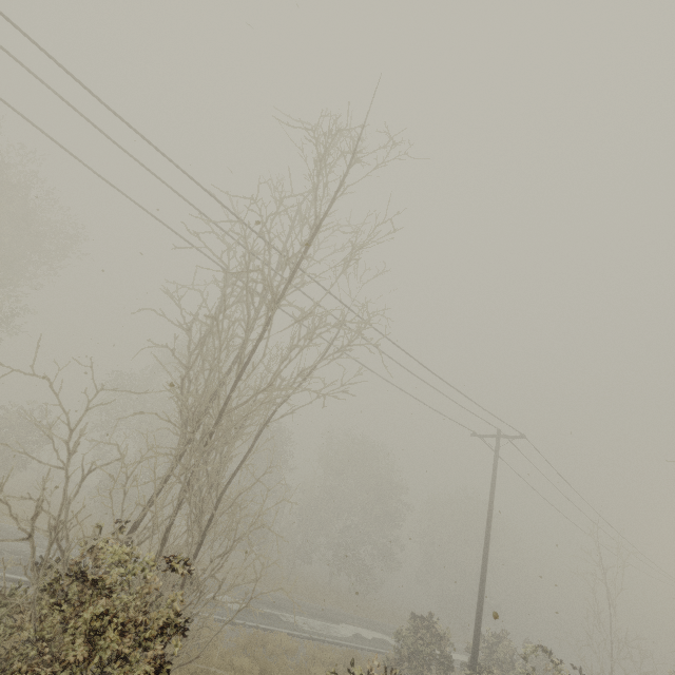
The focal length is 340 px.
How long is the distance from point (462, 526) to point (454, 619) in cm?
1045

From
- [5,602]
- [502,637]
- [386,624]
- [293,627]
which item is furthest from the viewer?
[386,624]

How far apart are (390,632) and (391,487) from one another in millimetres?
13045

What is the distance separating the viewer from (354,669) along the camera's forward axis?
6508 millimetres

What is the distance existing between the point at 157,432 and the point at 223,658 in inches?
667

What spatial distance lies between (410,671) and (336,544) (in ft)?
65.9

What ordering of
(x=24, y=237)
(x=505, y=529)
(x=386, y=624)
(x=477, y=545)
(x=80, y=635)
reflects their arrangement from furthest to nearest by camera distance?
1. (x=505, y=529)
2. (x=477, y=545)
3. (x=386, y=624)
4. (x=24, y=237)
5. (x=80, y=635)

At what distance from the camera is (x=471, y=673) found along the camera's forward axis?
13.5m

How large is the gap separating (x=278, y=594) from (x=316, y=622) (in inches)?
252

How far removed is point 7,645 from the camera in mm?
7684

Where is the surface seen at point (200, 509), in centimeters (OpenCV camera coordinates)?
(-348, 439, 860)

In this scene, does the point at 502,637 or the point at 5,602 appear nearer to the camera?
the point at 5,602

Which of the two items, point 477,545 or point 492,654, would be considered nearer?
point 492,654

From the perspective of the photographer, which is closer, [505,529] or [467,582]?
[467,582]

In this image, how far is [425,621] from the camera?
16.7 meters

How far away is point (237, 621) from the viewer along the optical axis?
1541 centimetres
